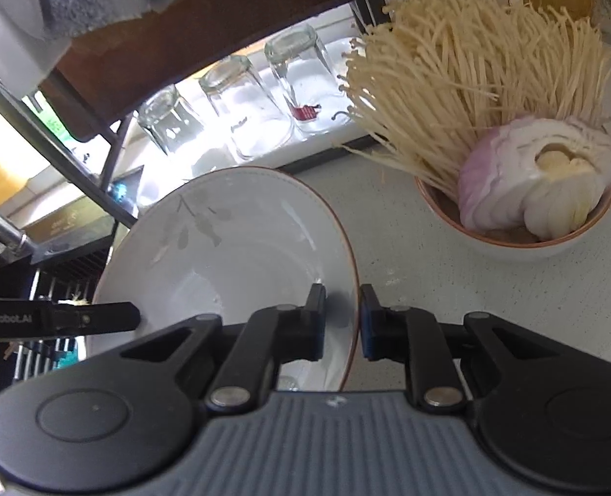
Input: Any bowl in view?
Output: yes
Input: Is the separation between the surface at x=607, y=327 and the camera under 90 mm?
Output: no
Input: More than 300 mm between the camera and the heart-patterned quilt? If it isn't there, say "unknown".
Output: unknown
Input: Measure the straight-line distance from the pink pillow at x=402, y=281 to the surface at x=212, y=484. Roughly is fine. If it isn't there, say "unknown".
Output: unknown
